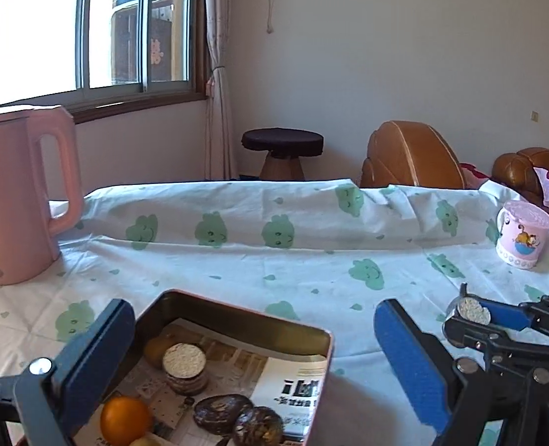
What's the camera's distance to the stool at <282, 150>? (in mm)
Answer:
2040 millimeters
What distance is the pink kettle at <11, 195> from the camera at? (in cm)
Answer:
26.0 centimeters
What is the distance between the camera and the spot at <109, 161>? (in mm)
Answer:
1341 millimeters
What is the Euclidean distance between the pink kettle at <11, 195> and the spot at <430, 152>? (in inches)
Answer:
58.6 inches
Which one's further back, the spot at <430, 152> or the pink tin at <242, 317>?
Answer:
the spot at <430, 152>
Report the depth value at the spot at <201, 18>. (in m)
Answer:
1.907 meters
